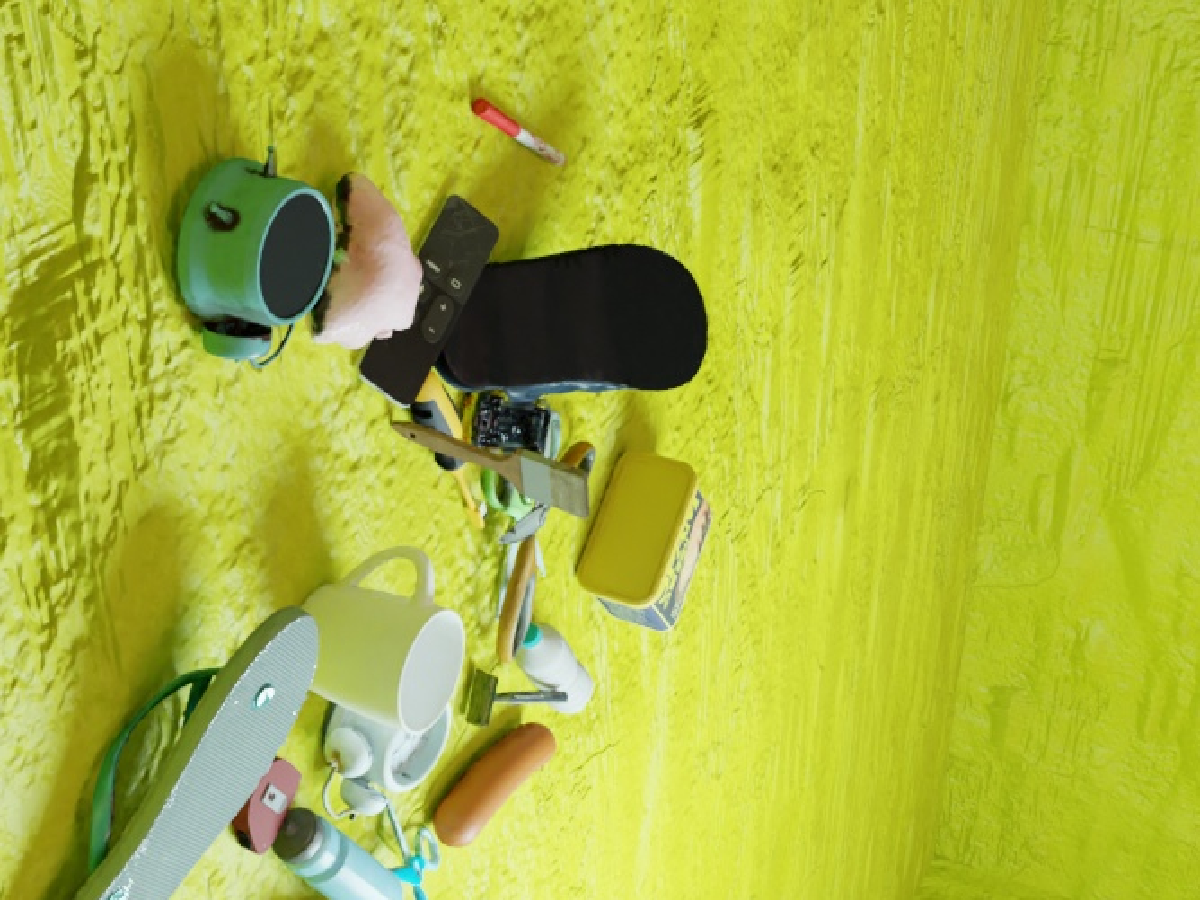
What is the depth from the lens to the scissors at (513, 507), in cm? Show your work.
Edges: (500, 395), (500, 618)
Real size across the view ≈ 17.5 cm
Apparent size = 618 - 395 = 223 px
Focal length ≈ 1650 px
Distance from the camera = focal length × real size / apparent size = 1650 × 17.5 / 223 = 129.5 cm
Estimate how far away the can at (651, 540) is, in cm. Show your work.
Edges: (672, 459), (618, 618)
Real size across the view ≈ 15.0 cm
Apparent size = √((672 - 618)² + (618 - 459)²) = 168 px
Distance from the camera = focal length × real size / apparent size = 1650 × 15.0 / 168 = 147.3 cm
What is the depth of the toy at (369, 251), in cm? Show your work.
Edges: (365, 174), (337, 346)
Real size across the view ≈ 10.3 cm
Apparent size = √((365 - 337)² + (346 - 174)²) = 174 px
Distance from the camera = focal length × real size / apparent size = 1650 × 10.3 / 174 = 97.7 cm
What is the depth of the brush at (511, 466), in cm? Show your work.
Edges: (392, 428), (588, 488)
Real size across the view ≈ 13.3 cm
Apparent size = √((588 - 392)² + (488 - 428)²) = 205 px
Distance from the camera = focal length × real size / apparent size = 1650 × 13.3 / 205 = 107.0 cm
